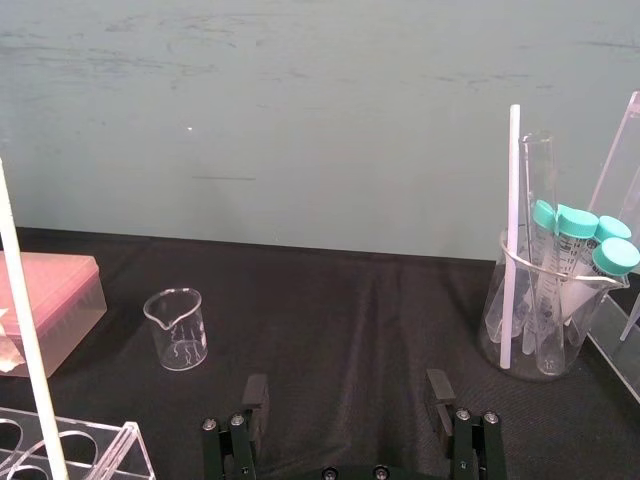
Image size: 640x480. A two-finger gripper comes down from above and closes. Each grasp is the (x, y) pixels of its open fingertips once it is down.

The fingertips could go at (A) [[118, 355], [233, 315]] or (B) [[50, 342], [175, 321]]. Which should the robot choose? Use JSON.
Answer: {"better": "A", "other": "finger_hits_object"}

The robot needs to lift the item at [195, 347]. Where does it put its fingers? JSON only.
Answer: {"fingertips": [[136, 346], [220, 324]]}

